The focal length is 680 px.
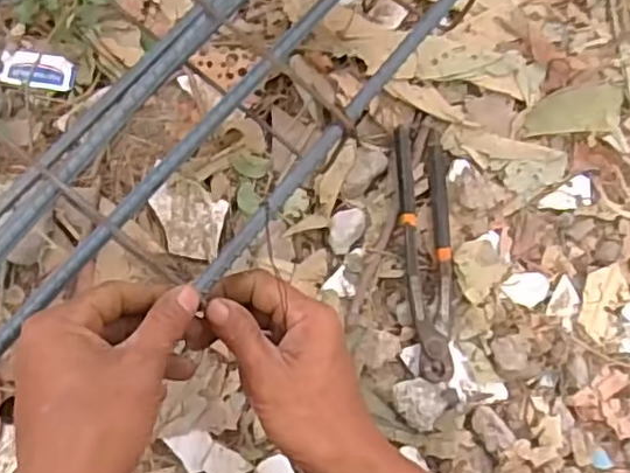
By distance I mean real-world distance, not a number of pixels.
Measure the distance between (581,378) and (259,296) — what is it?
31.4 centimetres

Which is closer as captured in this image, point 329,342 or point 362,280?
point 329,342

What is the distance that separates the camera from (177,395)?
1.722 ft

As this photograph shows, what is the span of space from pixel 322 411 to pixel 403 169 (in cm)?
26.5

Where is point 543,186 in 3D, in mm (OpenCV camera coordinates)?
(198, -44, 608)

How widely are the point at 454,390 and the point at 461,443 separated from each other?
0.137 ft

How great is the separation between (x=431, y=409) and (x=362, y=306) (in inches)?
3.77

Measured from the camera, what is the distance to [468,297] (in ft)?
1.876

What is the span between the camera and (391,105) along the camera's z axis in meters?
0.606

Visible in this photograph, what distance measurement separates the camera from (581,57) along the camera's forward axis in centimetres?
61.4

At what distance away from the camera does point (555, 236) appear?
60.9cm

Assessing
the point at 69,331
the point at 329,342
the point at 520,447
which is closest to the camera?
the point at 69,331

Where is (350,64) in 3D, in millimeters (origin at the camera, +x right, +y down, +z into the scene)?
(30, -150, 594)

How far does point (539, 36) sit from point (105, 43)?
38.5 centimetres

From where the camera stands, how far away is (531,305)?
23.36 inches

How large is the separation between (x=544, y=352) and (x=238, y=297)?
299 mm

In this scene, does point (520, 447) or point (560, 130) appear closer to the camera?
point (520, 447)

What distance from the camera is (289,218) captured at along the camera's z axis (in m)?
0.588

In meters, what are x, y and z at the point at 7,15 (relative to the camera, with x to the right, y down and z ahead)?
(-0.268, -0.192, 0.574)

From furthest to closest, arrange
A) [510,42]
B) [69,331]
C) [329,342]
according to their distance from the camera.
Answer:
1. [510,42]
2. [329,342]
3. [69,331]

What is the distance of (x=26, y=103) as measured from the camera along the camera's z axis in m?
0.570

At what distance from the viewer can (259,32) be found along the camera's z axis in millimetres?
612

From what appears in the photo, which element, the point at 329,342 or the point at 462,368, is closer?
the point at 329,342
